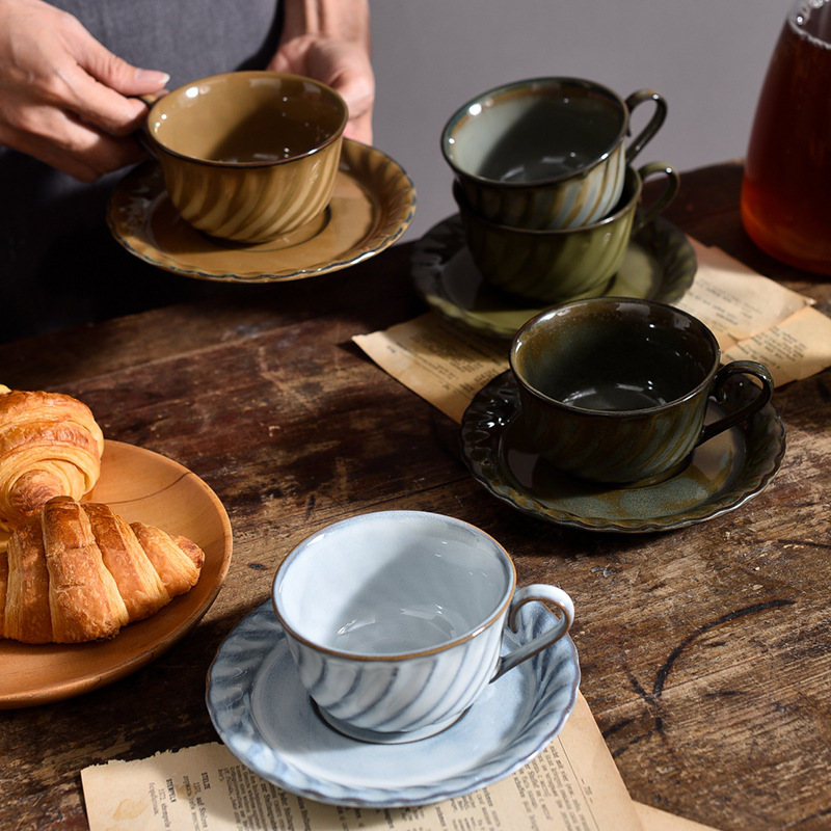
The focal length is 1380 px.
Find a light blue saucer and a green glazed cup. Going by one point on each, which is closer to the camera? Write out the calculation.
Light blue saucer: at (383, 771), depth ≈ 51.5 cm
Green glazed cup: at (622, 386), depth ≈ 67.1 cm
Depths: 51.5 < 67.1
Closer to the camera: light blue saucer
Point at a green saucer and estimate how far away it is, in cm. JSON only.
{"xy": [620, 505], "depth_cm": 62.3}
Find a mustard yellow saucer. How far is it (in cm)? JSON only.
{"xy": [282, 259], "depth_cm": 71.0}
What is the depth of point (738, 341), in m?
0.751
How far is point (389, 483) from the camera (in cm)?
66.7
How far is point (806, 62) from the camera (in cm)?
74.0
